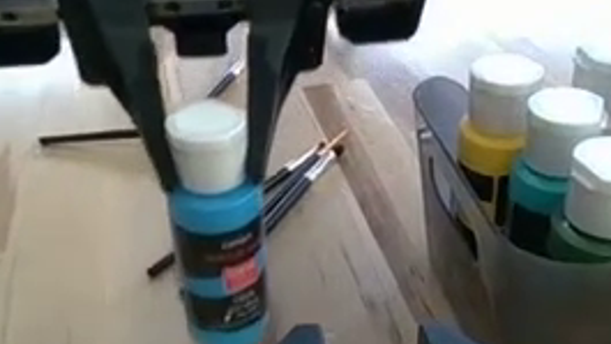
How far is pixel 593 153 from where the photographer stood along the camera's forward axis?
0.235 meters

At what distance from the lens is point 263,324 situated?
30.1cm

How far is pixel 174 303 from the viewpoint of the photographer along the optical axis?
339mm

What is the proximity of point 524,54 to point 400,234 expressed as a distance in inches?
9.24

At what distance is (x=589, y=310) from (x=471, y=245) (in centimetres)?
4.8

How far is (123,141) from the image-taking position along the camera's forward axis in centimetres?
46.9

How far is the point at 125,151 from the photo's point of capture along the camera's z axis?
1.502ft

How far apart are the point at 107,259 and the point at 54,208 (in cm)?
6.3

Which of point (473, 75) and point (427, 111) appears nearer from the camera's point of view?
point (473, 75)

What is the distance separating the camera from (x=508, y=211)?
0.279 meters

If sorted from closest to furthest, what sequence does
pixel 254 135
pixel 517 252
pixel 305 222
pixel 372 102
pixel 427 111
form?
1. pixel 517 252
2. pixel 254 135
3. pixel 427 111
4. pixel 305 222
5. pixel 372 102

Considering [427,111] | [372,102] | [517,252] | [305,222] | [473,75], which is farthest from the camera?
[372,102]

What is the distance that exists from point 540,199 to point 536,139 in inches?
0.83

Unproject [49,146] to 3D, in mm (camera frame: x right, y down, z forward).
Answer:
(-160, -15, 468)

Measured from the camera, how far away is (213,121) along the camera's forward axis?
0.827ft

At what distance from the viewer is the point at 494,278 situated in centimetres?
24.5

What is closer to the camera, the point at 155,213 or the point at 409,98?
the point at 155,213

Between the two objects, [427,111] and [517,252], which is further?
[427,111]

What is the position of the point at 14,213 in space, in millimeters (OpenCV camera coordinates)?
(-160, 23, 408)

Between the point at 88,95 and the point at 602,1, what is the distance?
1.365ft

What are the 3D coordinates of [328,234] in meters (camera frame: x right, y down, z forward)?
(0.012, 0.032, 0.375)

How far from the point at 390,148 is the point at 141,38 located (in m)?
0.210

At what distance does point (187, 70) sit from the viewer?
52.3cm
